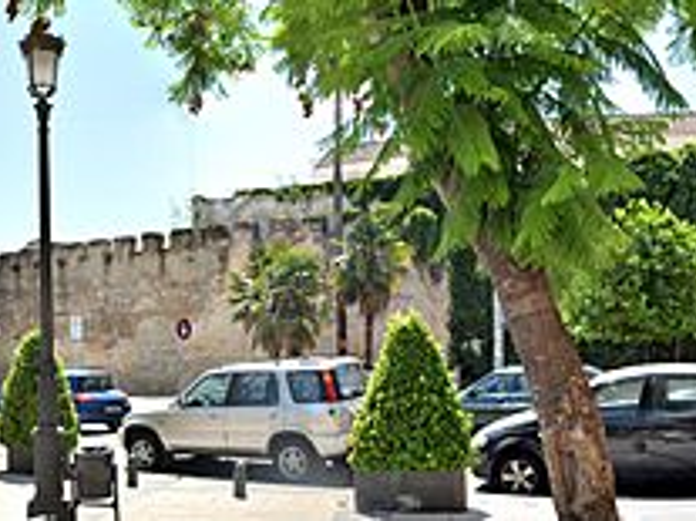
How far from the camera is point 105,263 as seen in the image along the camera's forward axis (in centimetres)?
4575

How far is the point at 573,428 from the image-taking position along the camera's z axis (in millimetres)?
7981

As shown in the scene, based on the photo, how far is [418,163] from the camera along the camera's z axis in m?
7.02

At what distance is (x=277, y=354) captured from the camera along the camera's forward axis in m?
37.1

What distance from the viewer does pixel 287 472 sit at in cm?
1565

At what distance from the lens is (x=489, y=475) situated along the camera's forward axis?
1423 centimetres

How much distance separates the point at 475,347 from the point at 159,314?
1119cm

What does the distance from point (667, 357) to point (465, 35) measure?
28569 millimetres

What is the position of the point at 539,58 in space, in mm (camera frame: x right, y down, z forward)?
(858, -910, 6782)

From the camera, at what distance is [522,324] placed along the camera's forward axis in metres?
7.94

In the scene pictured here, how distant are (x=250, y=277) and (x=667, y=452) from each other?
27.1 meters

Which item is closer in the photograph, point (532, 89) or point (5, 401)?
point (532, 89)

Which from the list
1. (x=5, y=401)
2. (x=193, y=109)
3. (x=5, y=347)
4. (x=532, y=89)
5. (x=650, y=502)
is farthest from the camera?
(x=5, y=347)

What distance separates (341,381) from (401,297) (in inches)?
901

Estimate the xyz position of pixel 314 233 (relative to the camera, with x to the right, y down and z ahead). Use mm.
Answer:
(-919, -724, 39936)

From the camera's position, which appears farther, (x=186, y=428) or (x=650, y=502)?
(x=186, y=428)

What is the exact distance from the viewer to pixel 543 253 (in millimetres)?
6890

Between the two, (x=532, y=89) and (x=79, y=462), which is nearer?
(x=532, y=89)

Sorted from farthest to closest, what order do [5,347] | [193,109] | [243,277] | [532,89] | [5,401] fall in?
[5,347]
[243,277]
[5,401]
[193,109]
[532,89]

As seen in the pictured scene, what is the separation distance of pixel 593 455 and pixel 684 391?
20.0 ft

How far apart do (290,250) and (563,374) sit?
30294 mm

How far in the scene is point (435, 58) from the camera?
21.9 feet

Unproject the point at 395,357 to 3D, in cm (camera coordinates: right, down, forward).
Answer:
(38, 79, 1214)
